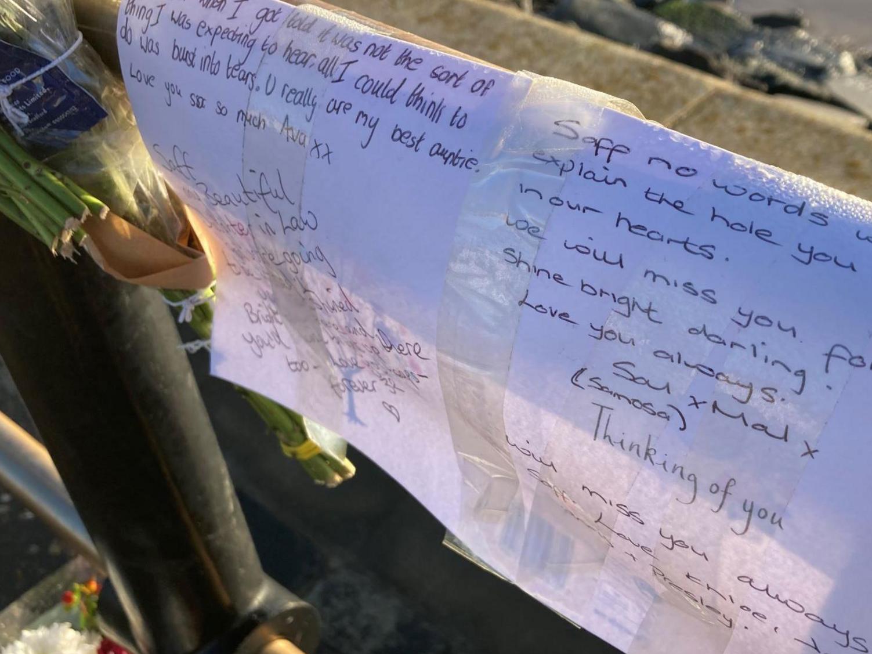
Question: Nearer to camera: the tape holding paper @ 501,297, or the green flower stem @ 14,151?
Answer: the tape holding paper

